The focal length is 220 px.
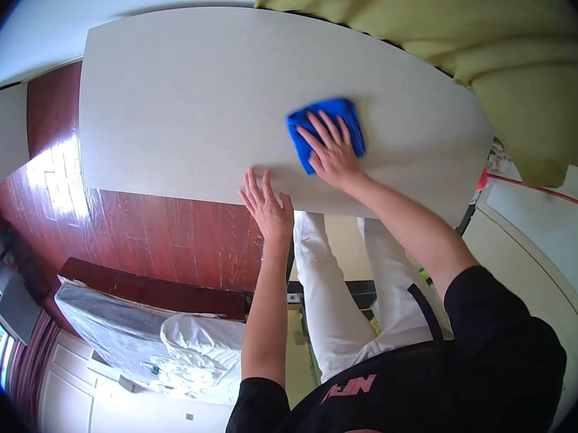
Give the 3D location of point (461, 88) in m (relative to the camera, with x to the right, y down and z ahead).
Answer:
(0.469, -0.343, 0.392)

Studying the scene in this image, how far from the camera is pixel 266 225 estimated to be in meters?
0.47

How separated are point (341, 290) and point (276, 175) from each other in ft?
1.15

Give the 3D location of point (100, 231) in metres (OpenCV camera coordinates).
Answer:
(-1.218, 0.116, 1.057)

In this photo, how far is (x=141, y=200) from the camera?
987 millimetres

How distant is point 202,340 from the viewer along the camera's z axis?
1.00 m

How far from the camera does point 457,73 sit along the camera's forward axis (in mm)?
317

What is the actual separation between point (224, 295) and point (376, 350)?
1128mm

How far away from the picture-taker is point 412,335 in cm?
38.6

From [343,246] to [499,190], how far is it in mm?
1293

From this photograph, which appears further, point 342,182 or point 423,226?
point 342,182

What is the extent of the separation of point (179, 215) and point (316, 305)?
0.85 m

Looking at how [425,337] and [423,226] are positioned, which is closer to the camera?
[423,226]

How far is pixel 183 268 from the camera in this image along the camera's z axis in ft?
4.11

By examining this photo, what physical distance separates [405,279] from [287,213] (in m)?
0.36

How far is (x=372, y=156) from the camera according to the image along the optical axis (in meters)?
0.49

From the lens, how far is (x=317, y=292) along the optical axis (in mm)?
563

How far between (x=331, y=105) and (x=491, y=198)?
161.0cm

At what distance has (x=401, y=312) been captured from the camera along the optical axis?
46.3 centimetres

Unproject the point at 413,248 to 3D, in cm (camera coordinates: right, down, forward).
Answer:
(19.7, 5.2, 31.2)
